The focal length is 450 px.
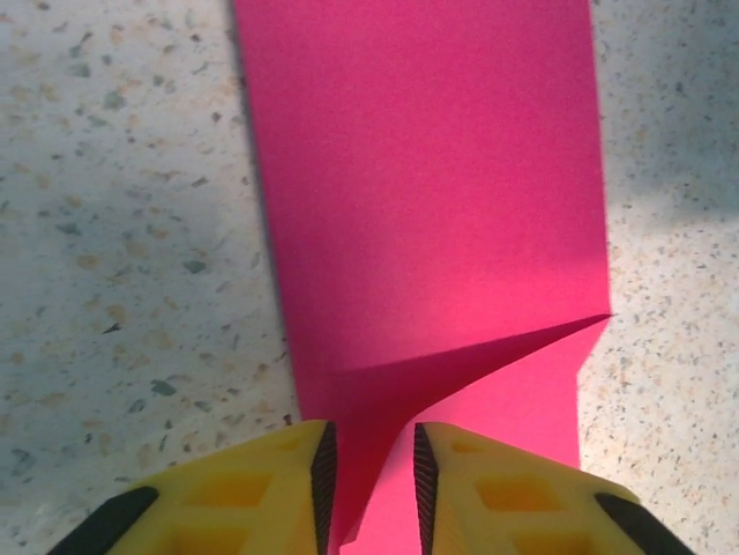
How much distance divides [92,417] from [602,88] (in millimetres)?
165

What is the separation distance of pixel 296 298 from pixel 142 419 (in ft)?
0.134

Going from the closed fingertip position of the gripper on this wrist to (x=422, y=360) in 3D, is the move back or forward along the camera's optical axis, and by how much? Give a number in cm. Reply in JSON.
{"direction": "forward", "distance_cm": 2.8}

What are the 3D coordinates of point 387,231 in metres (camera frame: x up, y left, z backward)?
(0.011, -0.005, -0.113)

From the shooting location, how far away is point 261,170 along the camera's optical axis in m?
0.099

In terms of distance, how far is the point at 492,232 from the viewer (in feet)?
0.418

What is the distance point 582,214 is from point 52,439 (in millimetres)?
151

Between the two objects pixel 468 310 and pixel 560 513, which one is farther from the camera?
pixel 468 310

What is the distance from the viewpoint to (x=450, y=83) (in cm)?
11.7

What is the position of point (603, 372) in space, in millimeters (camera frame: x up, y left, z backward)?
(-33, -81, -155)

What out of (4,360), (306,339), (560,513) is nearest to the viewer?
(560,513)

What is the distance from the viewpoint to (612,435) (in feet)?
0.529

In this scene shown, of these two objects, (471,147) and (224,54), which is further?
(471,147)

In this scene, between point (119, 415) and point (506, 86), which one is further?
point (506, 86)

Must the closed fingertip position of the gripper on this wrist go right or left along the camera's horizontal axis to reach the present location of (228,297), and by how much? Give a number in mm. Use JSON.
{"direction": "left", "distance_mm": 32}

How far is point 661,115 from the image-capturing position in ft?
0.511

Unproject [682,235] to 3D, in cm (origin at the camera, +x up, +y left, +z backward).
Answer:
(1.6, -11.8, -16.8)

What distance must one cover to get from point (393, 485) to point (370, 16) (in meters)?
0.119

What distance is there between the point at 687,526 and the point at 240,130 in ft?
0.761

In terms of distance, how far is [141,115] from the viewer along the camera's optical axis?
0.088 meters

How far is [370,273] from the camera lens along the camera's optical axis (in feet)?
0.367

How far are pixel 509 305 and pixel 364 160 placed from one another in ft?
0.201

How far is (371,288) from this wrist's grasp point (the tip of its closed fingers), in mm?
37

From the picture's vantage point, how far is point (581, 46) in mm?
136

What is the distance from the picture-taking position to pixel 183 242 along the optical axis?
0.306ft

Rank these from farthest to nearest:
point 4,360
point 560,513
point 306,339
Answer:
point 306,339 > point 4,360 > point 560,513

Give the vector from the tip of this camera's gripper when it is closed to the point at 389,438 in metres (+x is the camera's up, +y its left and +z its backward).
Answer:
(-0.009, -0.004, -0.026)
